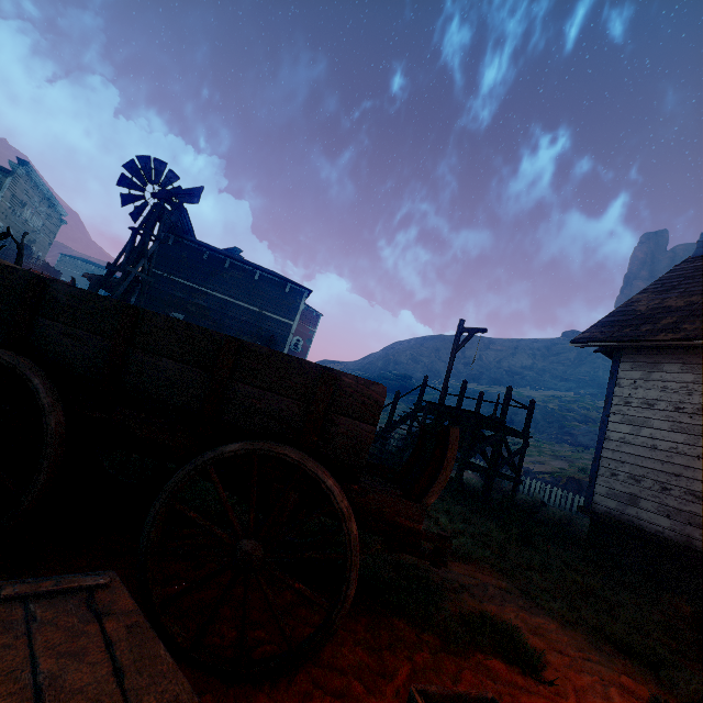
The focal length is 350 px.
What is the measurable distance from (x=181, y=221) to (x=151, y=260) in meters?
7.81

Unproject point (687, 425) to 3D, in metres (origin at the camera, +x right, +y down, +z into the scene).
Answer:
(6.86, 1.52, 7.18)

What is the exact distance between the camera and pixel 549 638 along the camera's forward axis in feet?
10.9

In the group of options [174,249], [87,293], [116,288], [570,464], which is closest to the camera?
[87,293]

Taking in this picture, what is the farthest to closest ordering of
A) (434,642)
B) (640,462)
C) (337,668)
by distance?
(640,462) > (434,642) > (337,668)

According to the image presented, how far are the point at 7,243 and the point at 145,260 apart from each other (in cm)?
3160

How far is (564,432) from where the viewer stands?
39000 mm

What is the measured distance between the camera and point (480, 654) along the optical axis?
8.66 ft

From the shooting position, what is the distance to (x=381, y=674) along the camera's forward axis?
211 centimetres

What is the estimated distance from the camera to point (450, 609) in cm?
324

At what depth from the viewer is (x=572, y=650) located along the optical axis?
10.5ft

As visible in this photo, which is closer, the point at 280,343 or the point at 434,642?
the point at 434,642

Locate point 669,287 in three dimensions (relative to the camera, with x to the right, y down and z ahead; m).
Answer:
(9.40, -1.90, 10.39)

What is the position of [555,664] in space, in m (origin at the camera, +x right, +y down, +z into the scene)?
(1.66, 2.55, 2.87)

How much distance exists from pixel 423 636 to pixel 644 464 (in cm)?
757

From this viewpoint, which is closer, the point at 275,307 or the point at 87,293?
the point at 87,293

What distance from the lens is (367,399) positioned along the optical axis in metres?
2.06

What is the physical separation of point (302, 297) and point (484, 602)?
17948 millimetres

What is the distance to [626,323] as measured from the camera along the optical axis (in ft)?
29.8

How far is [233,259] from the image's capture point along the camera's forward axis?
1888cm

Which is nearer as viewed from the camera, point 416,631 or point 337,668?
point 337,668

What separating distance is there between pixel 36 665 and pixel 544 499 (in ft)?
70.2

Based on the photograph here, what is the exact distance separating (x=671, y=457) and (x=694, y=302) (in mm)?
4194
